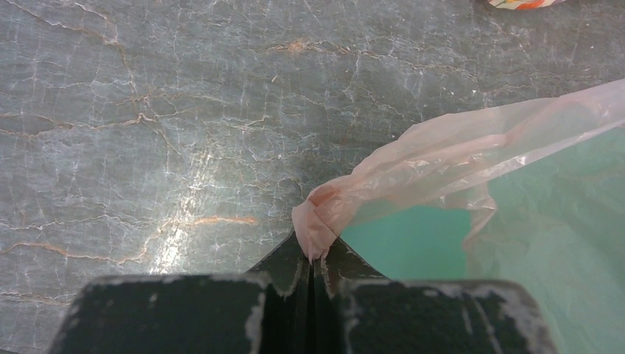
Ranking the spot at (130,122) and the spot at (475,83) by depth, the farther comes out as the spot at (475,83).
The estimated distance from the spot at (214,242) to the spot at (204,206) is 3.3 cm.
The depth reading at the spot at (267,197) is 29.8 cm.
